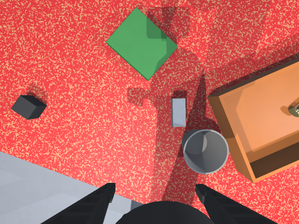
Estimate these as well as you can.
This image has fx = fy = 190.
**Question:** So how far away from us is the bin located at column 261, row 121 in this picture (inches)? Answer in a sentence.
**Answer:** The distance from the camera to the bin comes out to 16.9 inches.

**Question:** So how far away from us is the box located at column 142, row 43 in this picture (inches)? Use a full sentence.
**Answer:** The distance from the camera to the box located at column 142, row 43 comes out to 15.2 inches.

**Question:** So how far away from us is the cup in this picture (inches)? Answer in a sentence.
**Answer:** The distance from the camera to the cup comes out to 16.7 inches.

**Question:** So how far away from us is the block located at column 178, row 112 in this picture (inches)? Use a full sentence.
**Answer:** The distance from the camera to the block located at column 178, row 112 comes out to 15.7 inches.

**Question:** Side offset from my fingertips to the bin (inches)? Use a full sentence.
**Answer:** The arm's lateral step to align the jaws with the bin is 10.0 inches right.

**Question:** Tell me the sideways distance I'd have to cover to line up with the box located at column 142, row 43. Measure in inches. Use a full sentence.
**Answer:** The lateral shift required before the jaws line up with the box located at column 142, row 43 is 0.6 inches left.

**Question:** What is the two-direction offset between the gripper axis and the block located at column 178, row 112 (inches)? Use a full sentence.
**Answer:** For a straight-on approach to the block located at column 178, row 112, shift the end effector 2.4 inches right and 1.9 inches up.

**Question:** is the gripper right of the cup
(yes/no)
**Answer:** No.

